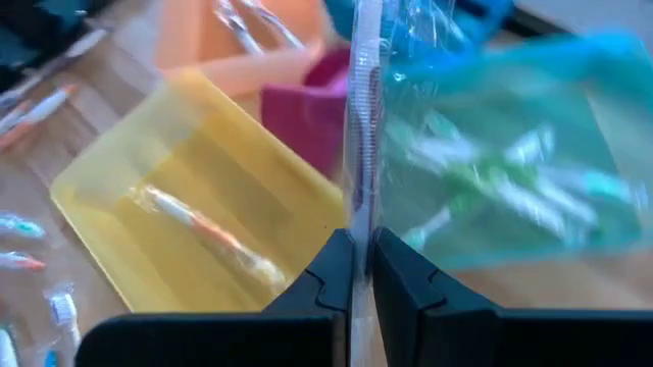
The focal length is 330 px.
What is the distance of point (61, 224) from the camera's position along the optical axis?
374 mm

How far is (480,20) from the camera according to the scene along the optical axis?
0.37 metres

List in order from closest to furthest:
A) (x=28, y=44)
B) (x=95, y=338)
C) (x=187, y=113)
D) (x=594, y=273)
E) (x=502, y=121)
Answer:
(x=95, y=338)
(x=594, y=273)
(x=502, y=121)
(x=187, y=113)
(x=28, y=44)

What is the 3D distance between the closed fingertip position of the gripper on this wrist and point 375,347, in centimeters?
20.5

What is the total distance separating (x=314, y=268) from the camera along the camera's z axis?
7.4 centimetres

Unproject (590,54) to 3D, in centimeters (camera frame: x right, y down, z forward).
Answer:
(23.3, -11.6, 29.7)

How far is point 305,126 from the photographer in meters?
0.33

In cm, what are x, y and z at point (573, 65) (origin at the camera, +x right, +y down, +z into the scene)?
(22.8, -11.1, 30.9)

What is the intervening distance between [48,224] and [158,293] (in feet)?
0.58

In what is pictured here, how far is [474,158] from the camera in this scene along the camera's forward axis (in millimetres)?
309

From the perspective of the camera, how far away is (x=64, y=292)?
1.125 ft

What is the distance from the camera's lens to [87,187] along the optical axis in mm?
338

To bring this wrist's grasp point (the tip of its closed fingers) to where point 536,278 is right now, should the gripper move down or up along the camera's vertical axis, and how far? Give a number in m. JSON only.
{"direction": "down", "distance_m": 0.066}

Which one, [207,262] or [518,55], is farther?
[207,262]

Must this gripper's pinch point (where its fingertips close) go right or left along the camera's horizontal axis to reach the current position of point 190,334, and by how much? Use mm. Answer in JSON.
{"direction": "left", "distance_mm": 25}

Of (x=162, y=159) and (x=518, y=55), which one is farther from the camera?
(x=162, y=159)

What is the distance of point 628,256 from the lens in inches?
11.09

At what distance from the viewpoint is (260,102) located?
14.12 inches

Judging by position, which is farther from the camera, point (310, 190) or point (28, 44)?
point (28, 44)

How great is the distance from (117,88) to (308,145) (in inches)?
11.52

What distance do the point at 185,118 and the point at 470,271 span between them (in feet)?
1.12

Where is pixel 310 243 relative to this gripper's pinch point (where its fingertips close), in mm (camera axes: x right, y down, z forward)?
(-33, 41, 218)

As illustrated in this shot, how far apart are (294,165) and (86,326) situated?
26.8 centimetres

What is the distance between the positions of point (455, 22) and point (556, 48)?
0.370 feet

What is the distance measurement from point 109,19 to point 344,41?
0.36m

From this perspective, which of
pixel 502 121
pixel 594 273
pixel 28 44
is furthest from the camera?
pixel 28 44

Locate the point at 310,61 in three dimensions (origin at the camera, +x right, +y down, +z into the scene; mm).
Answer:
(-24, -129, 351)
